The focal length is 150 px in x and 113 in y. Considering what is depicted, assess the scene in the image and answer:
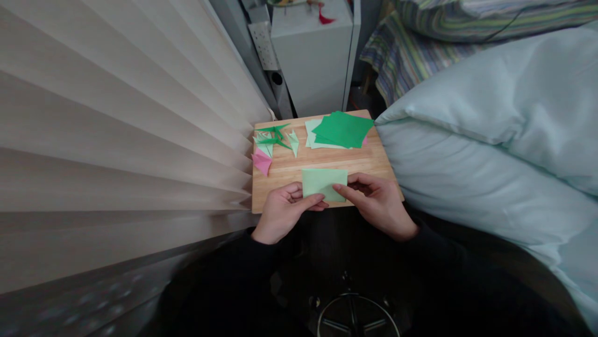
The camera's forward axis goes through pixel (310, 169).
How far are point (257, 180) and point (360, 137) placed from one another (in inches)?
14.23

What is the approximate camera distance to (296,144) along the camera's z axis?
0.469 m

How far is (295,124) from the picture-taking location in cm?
50.8

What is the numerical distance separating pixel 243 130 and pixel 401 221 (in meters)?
0.500

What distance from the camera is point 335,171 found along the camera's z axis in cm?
22.6

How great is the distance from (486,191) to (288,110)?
2.718 ft

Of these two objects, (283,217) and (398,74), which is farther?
(398,74)

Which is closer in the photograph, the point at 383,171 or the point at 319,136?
the point at 383,171

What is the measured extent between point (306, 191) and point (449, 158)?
33.2 centimetres

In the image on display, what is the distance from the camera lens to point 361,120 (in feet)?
1.601

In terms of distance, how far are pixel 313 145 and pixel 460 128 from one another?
34.2 centimetres

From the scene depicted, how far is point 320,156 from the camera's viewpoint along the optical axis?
45.2 centimetres

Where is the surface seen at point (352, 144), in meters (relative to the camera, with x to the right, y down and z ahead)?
(0.128, -0.103, 0.453)

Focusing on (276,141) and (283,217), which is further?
(276,141)

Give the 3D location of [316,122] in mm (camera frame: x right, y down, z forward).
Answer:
(20, -219, 507)

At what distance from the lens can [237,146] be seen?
0.421 meters

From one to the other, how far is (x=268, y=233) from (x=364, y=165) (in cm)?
33.0

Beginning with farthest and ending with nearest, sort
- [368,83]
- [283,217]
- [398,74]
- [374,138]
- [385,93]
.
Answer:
1. [368,83]
2. [385,93]
3. [398,74]
4. [374,138]
5. [283,217]

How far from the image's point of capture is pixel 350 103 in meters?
0.982

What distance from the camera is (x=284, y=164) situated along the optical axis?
1.482ft

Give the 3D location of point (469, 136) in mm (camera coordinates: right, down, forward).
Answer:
(331, -93, 309)

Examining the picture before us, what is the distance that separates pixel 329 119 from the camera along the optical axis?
507 millimetres

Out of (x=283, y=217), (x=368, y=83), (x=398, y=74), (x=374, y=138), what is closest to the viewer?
(x=283, y=217)
